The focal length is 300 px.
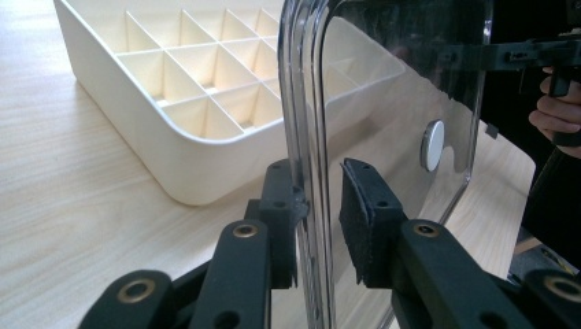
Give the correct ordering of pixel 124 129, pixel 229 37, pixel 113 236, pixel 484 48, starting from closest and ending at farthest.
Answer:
pixel 113 236
pixel 124 129
pixel 484 48
pixel 229 37

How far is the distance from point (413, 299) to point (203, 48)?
0.899 ft

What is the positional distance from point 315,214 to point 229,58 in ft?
0.776

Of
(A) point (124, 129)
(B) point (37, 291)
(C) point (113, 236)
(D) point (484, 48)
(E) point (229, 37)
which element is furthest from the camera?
(E) point (229, 37)

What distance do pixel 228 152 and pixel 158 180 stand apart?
7.2cm

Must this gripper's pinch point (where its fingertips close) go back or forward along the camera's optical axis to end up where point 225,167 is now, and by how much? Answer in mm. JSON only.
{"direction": "forward", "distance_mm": 80}

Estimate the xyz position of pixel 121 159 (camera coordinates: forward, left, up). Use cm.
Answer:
(22.4, 12.8, 0.4)

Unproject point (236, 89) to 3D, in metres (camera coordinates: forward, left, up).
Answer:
(0.252, 0.046, 0.064)

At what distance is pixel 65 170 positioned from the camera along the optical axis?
0.204 m

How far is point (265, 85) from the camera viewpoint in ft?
0.879

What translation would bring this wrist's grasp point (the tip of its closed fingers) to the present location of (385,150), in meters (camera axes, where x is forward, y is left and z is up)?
(0.075, -0.051, 0.017)

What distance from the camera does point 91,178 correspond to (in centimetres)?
20.7

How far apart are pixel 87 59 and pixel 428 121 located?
0.264m

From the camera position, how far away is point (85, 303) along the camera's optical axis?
0.161m

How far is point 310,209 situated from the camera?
8.9 cm

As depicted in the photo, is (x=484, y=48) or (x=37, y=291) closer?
(x=37, y=291)

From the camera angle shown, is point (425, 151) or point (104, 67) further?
point (425, 151)

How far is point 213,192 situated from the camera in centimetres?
21.2

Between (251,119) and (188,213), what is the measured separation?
11.5 centimetres

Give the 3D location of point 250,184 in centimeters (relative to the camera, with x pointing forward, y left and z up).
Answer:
(25.2, 3.4, -1.7)

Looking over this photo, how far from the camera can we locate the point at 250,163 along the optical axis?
218 millimetres

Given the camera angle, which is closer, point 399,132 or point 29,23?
point 399,132

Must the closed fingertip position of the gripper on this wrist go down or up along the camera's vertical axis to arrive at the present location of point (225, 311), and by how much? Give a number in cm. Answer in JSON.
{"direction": "down", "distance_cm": 1.7}

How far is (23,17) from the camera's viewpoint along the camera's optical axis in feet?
0.947

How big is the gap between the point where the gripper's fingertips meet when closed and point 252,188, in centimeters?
14.3

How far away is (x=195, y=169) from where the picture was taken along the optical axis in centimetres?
18.2

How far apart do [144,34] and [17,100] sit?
109 millimetres
